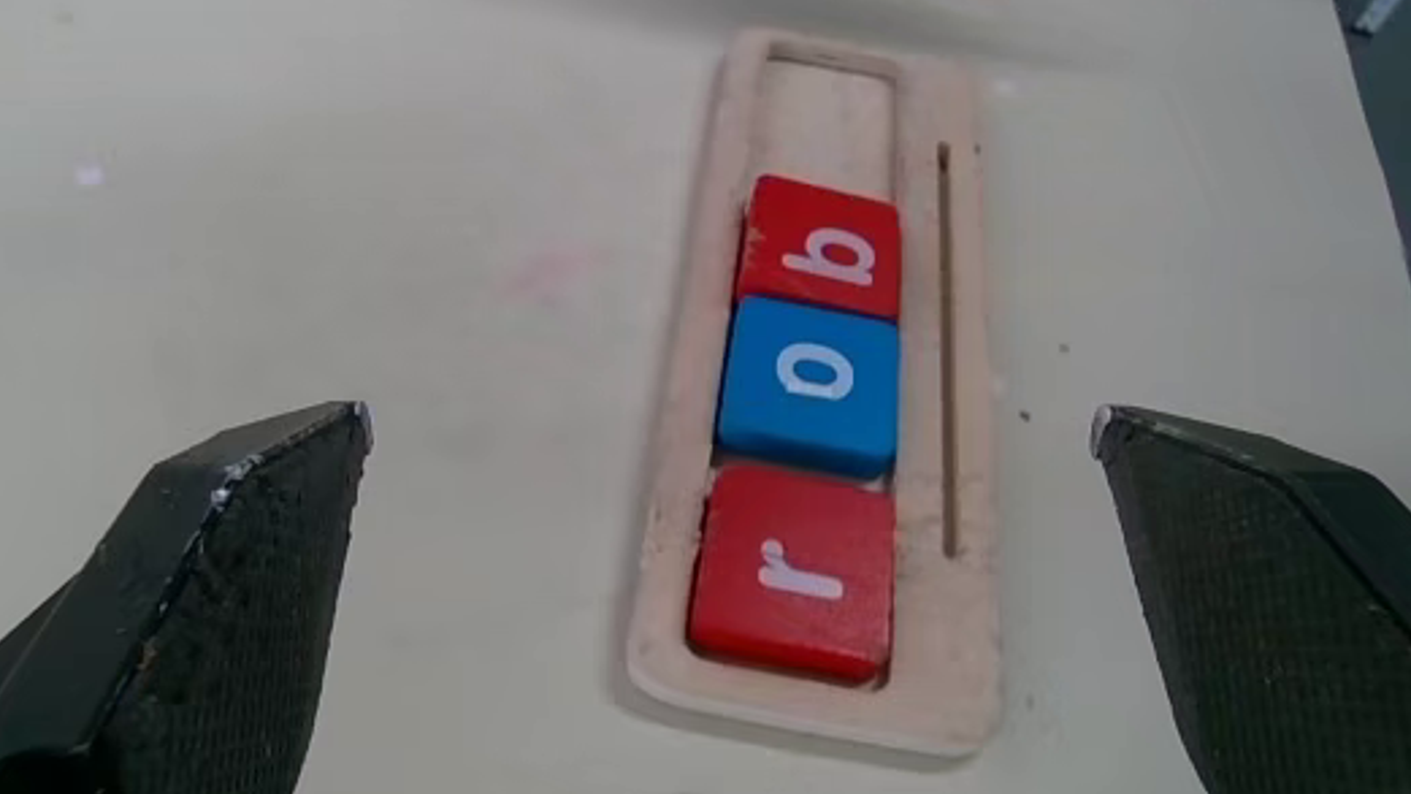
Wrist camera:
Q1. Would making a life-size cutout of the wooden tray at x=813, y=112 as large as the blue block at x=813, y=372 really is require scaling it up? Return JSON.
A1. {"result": "no"}

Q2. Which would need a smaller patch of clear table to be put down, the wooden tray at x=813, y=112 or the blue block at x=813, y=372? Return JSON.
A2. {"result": "the blue block"}

